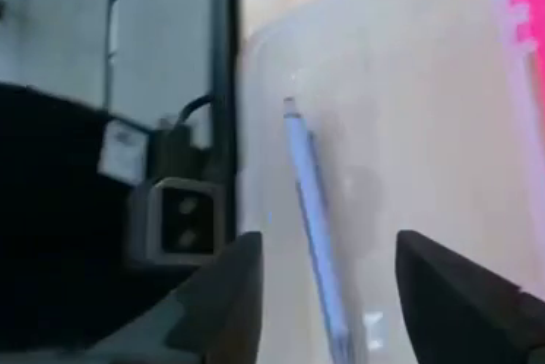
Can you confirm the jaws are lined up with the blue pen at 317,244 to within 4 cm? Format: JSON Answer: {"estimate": false}
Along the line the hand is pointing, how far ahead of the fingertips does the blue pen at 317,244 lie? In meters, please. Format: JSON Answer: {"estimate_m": 0.111}
